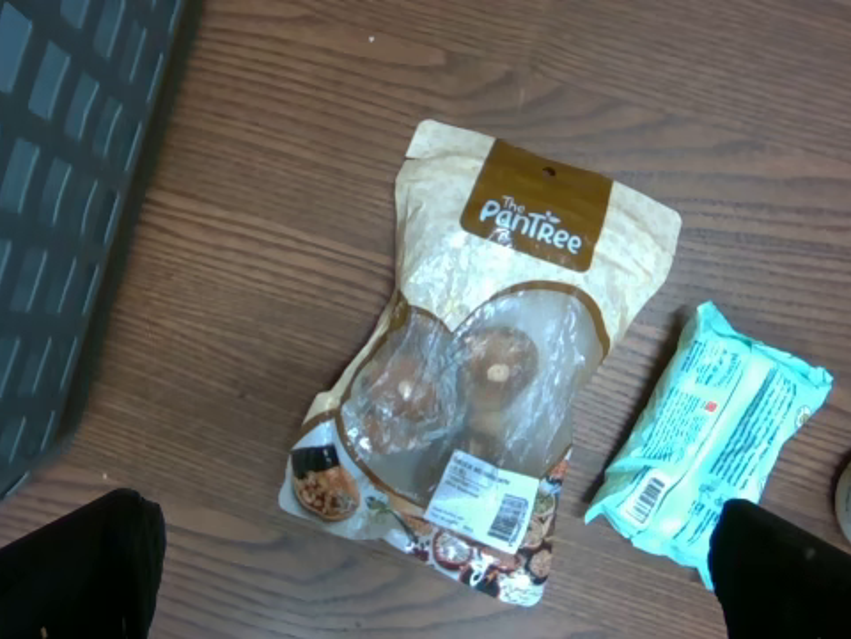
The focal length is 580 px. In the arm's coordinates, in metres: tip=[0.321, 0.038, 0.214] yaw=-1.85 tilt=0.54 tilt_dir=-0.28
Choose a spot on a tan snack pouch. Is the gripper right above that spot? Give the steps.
Tan snack pouch: at (431, 451)
Going straight down, the gripper lands at: (429, 421)
Error right in the picture ≈ 0.002 m
Error up in the picture ≈ -0.014 m
Picture right, in the arm's axes = (cos(yaw), sin(yaw)) = (cos(-1.85), sin(-1.85)) = (-0.276, -0.961)
Picture up, in the arm's axes = (-sin(yaw), cos(yaw)) = (0.961, -0.276)
Move = error right × picture right + error up × picture up = 0.002 × (-0.276, -0.961) + (-0.014) × (0.961, -0.276) = (-0.014, 0.002) m
Goal = tip + move = (0.321, 0.038) + (-0.014, 0.002) = (0.307, 0.040) m
Length of the move = √((-0.014)² + 0.002²) = 0.014 m
Lined up (within 0.02 m)? 0.014 < 0.02, so yes
